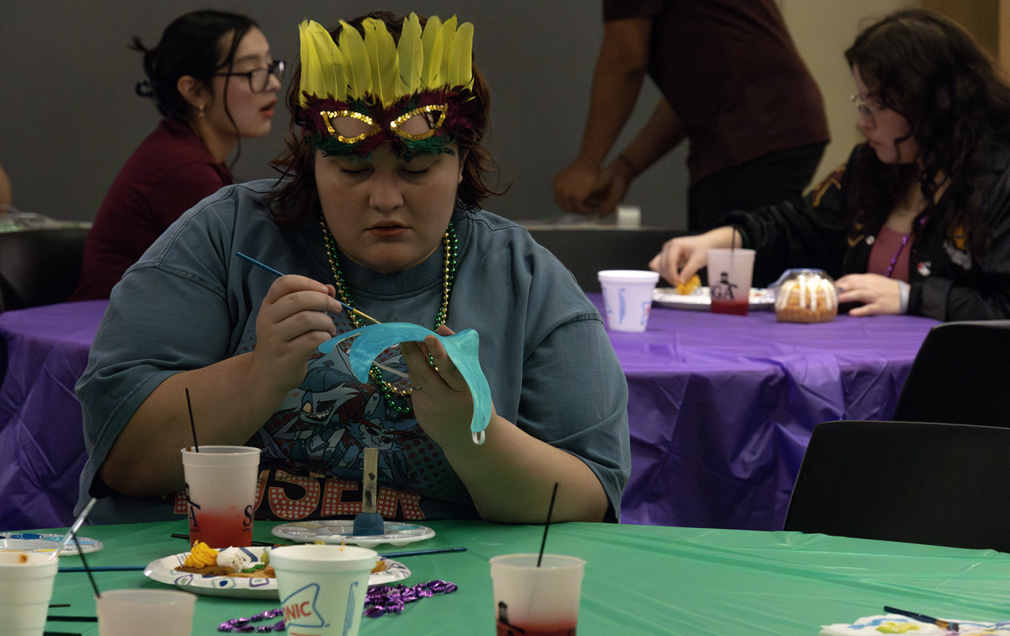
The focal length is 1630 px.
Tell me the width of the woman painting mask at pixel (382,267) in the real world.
1.9 ft
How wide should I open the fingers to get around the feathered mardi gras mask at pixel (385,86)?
0.7 ft
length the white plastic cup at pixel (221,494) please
0.3 ft
